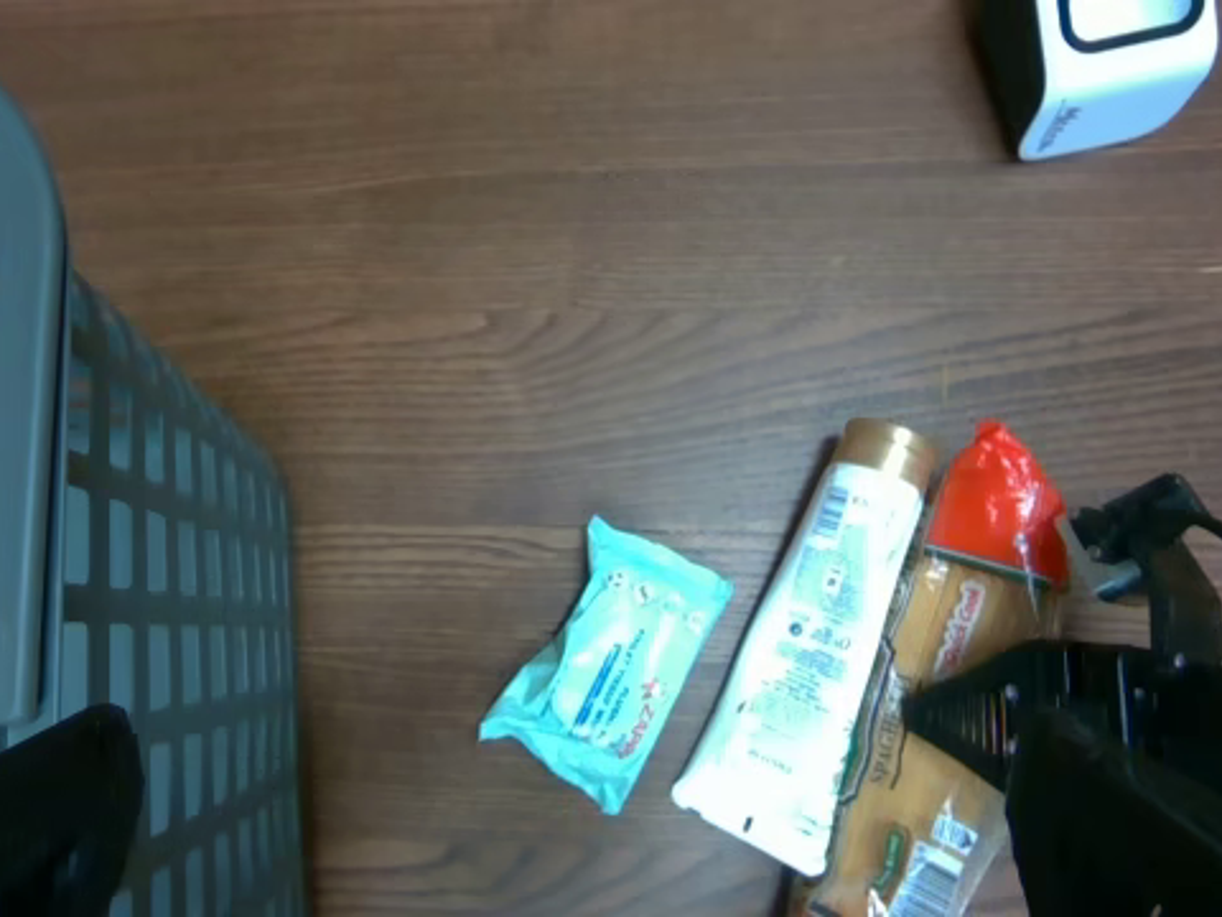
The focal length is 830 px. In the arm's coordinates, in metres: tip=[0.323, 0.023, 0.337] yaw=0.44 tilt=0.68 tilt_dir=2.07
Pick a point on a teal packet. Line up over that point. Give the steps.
Teal packet: at (584, 704)
Spot straight below the gripper: (587, 675)
Gap right in the picture ≈ -0.001 m
Gap up in the picture ≈ -0.014 m
Picture right, in the arm's axes = (cos(yaw), sin(yaw)) = (cos(0.44), sin(0.44)) = (0.905, 0.426)
Picture up, in the arm's axes = (-sin(yaw), cos(yaw)) = (-0.426, 0.905)
Move = gap right * picture right + gap up * picture up = -0.001 * (0.905, 0.426) + (-0.014) * (-0.426, 0.905) = (0.005, -0.013) m
New position = tip + move = (0.323, 0.023) + (0.005, -0.013) = (0.328, 0.010) m
Length of the move = sqrt(0.005^2 + (-0.013)^2) = 0.014 m
Lined up to begin with (within 0.02 m)? 0.014 < 0.02, so yes
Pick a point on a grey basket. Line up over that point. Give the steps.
Grey basket: at (16, 569)
Spot straight below the gripper: (587, 675)
Gap right in the picture ≈ -0.114 m
Gap up in the picture ≈ 0.026 m
Picture right, in the arm's axes = (cos(yaw), sin(yaw)) = (cos(0.44), sin(0.44)) = (0.905, 0.426)
Picture up, in the arm's axes = (-sin(yaw), cos(yaw)) = (-0.426, 0.905)
Move = gap right * picture right + gap up * picture up = -0.114 * (0.905, 0.426) + 0.026 * (-0.426, 0.905) = (-0.114, -0.025) m
New position = tip + move = (0.323, 0.023) + (-0.114, -0.025) = (0.209, -0.002) m
Length of the move = sqrt((-0.114)^2 + (-0.025)^2) = 0.117 m
Lined up to begin with (within 0.02 m)? 0.117 >= 0.02, so no
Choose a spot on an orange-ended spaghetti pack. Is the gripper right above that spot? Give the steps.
Orange-ended spaghetti pack: at (922, 831)
Spot straight below the gripper: (587, 675)
Gap right in the picture ≈ 0.153 m
Gap up in the picture ≈ -0.068 m
Picture right, in the arm's axes = (cos(yaw), sin(yaw)) = (cos(0.44), sin(0.44)) = (0.905, 0.426)
Picture up, in the arm's axes = (-sin(yaw), cos(yaw)) = (-0.426, 0.905)
Move = gap right * picture right + gap up * picture up = 0.153 * (0.905, 0.426) + (-0.068) * (-0.426, 0.905) = (0.167, 0.004) m
New position = tip + move = (0.323, 0.023) + (0.167, 0.004) = (0.490, 0.027) m
Length of the move = sqrt(0.167^2 + 0.004^2) = 0.167 m
Lined up (within 0.02 m)? 0.167 >= 0.02, so no
